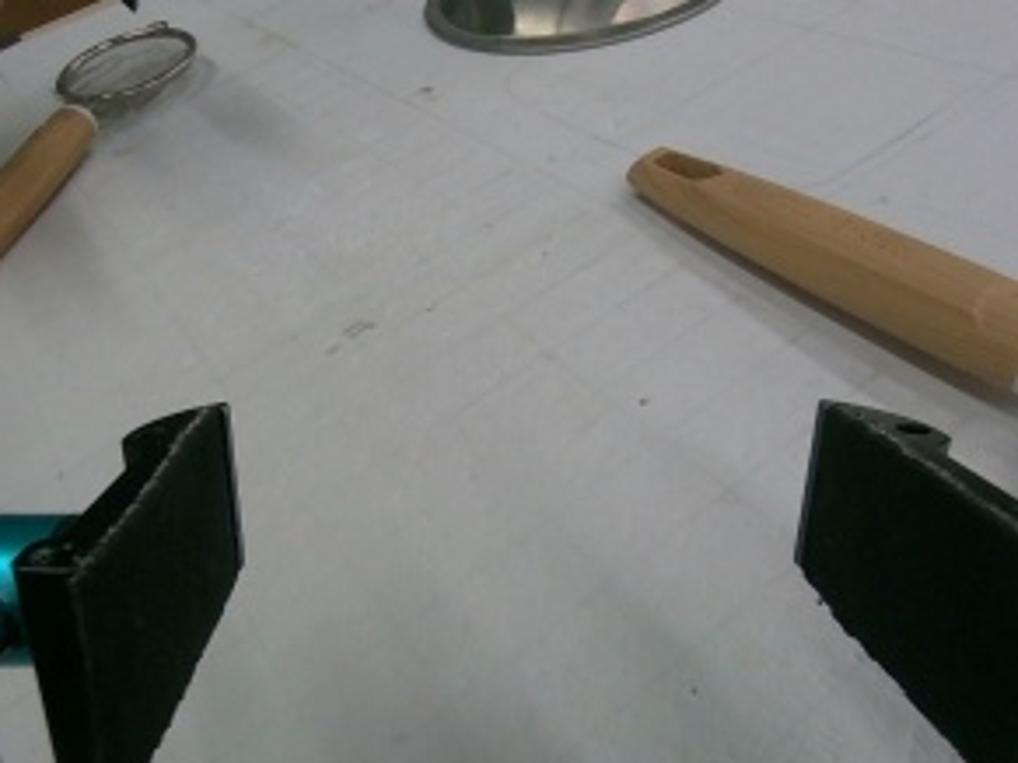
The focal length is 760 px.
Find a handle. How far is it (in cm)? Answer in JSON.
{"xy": [956, 309], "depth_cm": 15.4}
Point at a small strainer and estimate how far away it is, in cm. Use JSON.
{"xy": [117, 75], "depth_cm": 38.9}
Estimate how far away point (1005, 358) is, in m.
0.148
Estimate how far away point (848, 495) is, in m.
0.089
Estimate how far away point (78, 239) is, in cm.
28.7
